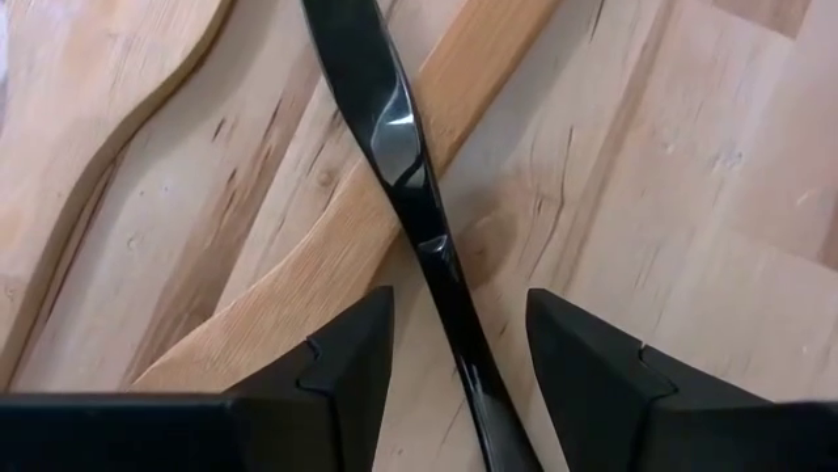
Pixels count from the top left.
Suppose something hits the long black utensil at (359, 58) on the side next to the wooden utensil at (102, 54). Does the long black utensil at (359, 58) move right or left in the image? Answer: right
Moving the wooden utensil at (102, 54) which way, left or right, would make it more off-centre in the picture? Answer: left
